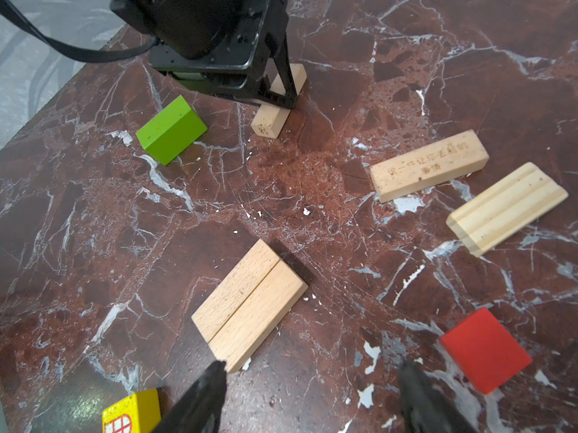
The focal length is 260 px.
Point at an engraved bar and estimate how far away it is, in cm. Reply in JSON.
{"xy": [428, 165], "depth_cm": 18.5}
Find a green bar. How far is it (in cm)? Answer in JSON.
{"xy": [172, 129], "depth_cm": 26.1}
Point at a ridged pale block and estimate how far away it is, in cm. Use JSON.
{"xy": [505, 209], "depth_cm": 16.1}
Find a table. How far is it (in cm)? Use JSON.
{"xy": [547, 74], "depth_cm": 19.9}
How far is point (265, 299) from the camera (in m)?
0.182
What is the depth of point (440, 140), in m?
0.205
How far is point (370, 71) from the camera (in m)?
0.250
